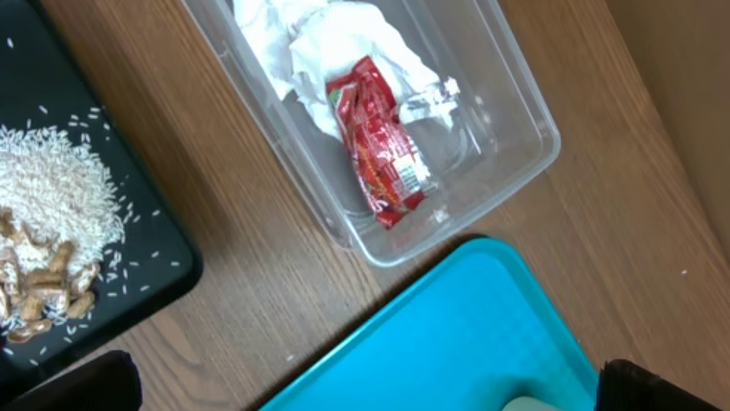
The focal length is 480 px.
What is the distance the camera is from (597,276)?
511 mm

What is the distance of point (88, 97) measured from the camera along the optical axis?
1.225 feet

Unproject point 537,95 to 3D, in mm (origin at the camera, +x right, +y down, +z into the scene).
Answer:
(135, -86, 376)

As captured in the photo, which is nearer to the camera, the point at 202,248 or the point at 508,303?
the point at 202,248

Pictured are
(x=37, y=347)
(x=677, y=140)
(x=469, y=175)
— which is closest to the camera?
(x=37, y=347)

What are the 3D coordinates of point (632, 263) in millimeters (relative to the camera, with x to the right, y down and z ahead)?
(295, 64, 525)

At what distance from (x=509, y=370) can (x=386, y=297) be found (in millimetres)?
151

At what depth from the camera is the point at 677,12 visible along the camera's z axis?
458 mm

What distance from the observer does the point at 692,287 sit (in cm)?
54.8

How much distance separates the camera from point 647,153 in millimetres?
534

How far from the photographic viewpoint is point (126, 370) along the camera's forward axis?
0.300 ft

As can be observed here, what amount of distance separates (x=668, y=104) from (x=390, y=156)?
1.112 feet

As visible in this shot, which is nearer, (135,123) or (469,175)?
(135,123)

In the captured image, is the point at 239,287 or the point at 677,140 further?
the point at 677,140

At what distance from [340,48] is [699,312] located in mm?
506

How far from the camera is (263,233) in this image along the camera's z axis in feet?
1.356

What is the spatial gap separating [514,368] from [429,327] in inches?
4.10

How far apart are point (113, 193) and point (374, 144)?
210mm

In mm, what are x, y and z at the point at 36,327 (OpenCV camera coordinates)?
(-245, 91, 358)

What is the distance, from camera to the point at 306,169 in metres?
0.397

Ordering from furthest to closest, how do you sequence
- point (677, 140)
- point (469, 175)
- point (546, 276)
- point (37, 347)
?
point (677, 140) > point (546, 276) > point (469, 175) > point (37, 347)

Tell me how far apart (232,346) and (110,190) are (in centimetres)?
15.9

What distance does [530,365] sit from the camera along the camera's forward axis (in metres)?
0.483
